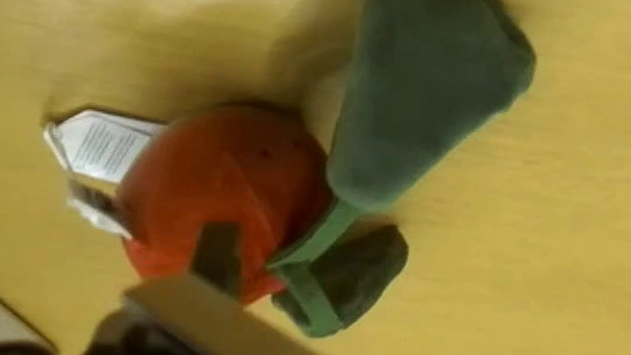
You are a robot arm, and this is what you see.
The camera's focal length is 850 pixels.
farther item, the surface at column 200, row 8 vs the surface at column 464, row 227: The surface at column 464, row 227.
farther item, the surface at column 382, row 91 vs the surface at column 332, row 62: The surface at column 332, row 62.
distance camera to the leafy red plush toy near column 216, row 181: 0.287 metres.
